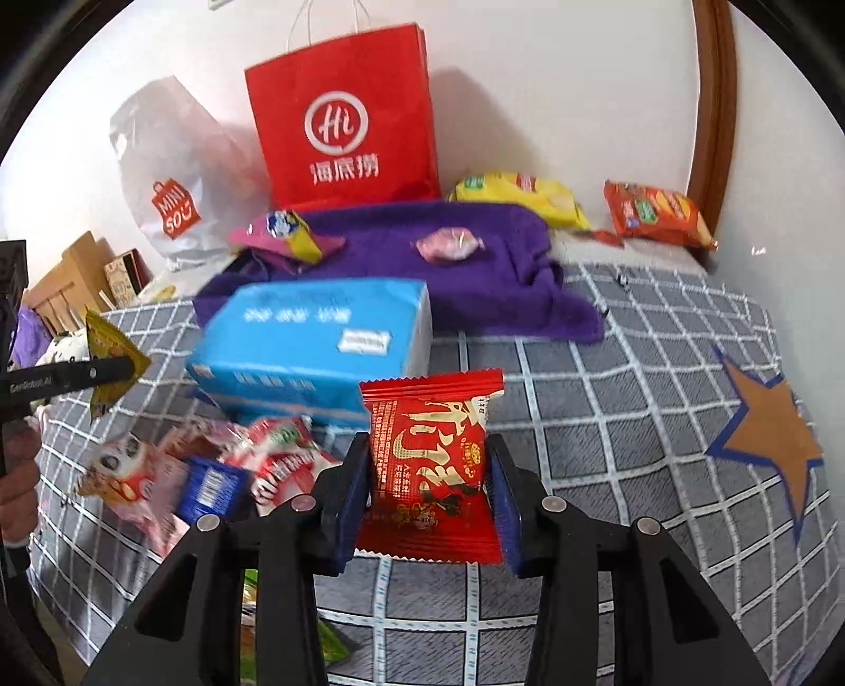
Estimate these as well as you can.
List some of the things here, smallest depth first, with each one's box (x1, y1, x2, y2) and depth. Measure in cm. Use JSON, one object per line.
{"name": "blue snack packet", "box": [176, 457, 252, 526], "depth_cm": 14.2}
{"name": "red and white candy packet", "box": [221, 417, 340, 516], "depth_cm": 16.0}
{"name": "blue box", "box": [186, 278, 432, 429], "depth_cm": 16.9}
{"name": "purple towel", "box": [194, 201, 604, 342], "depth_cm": 27.1}
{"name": "red paper bag", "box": [246, 24, 440, 211], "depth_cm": 30.4}
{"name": "pink candy packet", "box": [415, 227, 484, 263], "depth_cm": 30.5}
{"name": "yellow snack bag", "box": [449, 172, 590, 231], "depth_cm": 37.1}

